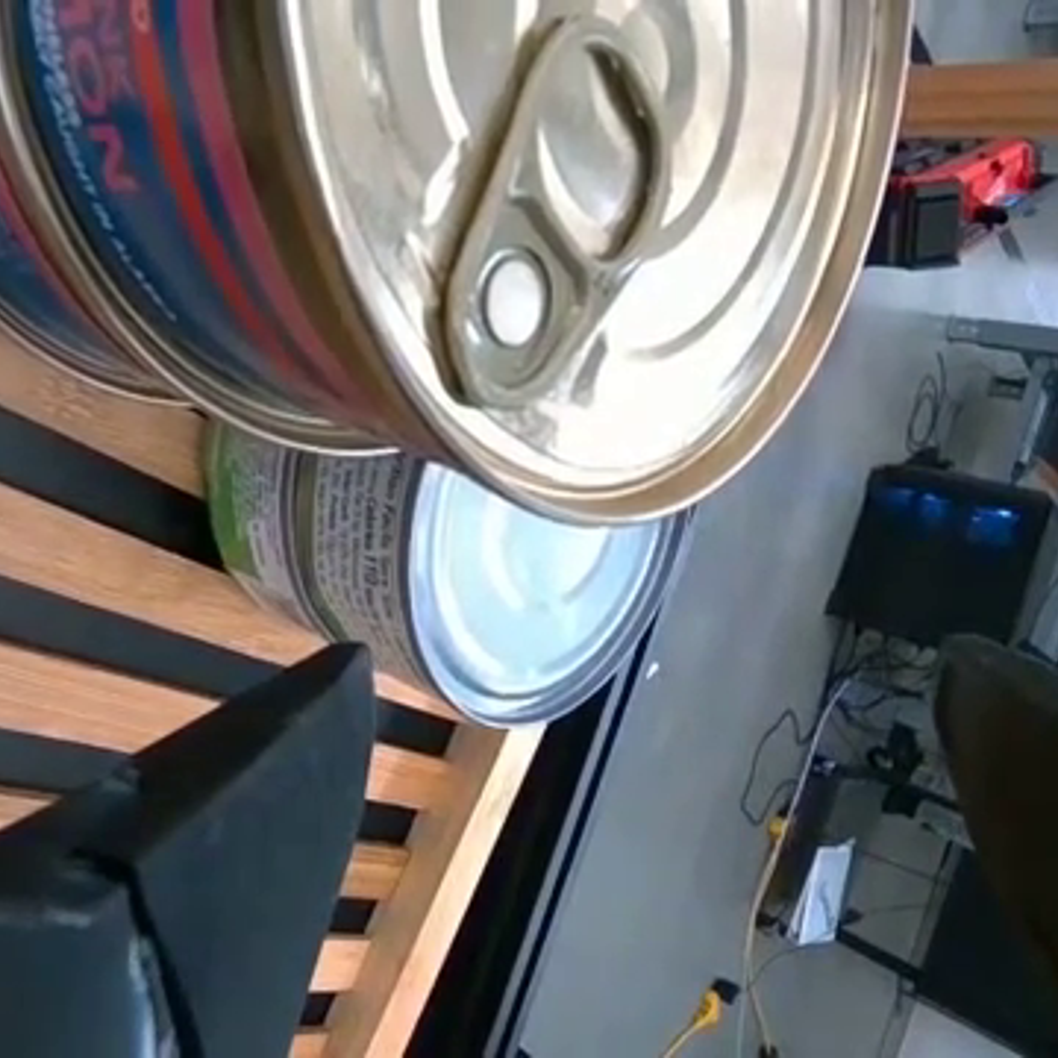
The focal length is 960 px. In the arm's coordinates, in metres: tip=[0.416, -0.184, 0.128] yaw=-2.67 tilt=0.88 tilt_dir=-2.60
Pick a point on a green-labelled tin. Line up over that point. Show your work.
Green-labelled tin: pixel (407, 559)
Spot straight below the gripper: (115, 501)
Gap right in the picture ≈ 0.019 m
Gap up in the picture ≈ -0.003 m
Picture right, in the arm's axes = (cos(yaw), sin(yaw)) = (cos(-2.67), sin(-2.67)) = (-0.891, -0.454)
Picture up, in the arm's axes = (-sin(yaw), cos(yaw)) = (0.454, -0.891)
Move = gap right × picture right + gap up × picture up = 0.019 × (-0.891, -0.454) + (-0.003) × (0.454, -0.891) = (-0.018, -0.006) m
Goal = tip + move = (0.416, -0.184) + (-0.018, -0.006) = (0.398, -0.190) m
Distance to move = √((-0.018)² + (-0.006)²) = 0.019 m
Lined up before the move (within 0.02 m)? 0.019 < 0.02, so yes
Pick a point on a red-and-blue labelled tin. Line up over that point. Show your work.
Red-and-blue labelled tin: pixel (465, 204)
Spot straight below the gripper: (115, 501)
Gap right in the picture ≈ -0.026 m, after correcting for the viewing angle (in raw pixels, the point is right of the landing spot)
Gap up in the picture ≈ 0.052 m
Picture right, in the arm's axes = (cos(yaw), sin(yaw)) = (cos(-2.67), sin(-2.67)) = (-0.891, -0.454)
Picture up, in the arm's axes = (-sin(yaw), cos(yaw)) = (0.454, -0.891)
Move = gap right × picture right + gap up × picture up = -0.026 × (-0.891, -0.454) + 0.052 × (0.454, -0.891) = (0.047, -0.035) m
Goal = tip + move = (0.416, -0.184) + (0.047, -0.035) = (0.463, -0.219) m
Distance to move = √(0.047² + (-0.035)²) = 0.059 m
Lined up before the move (within 0.02 m)? 0.059 ≥ 0.02, so no
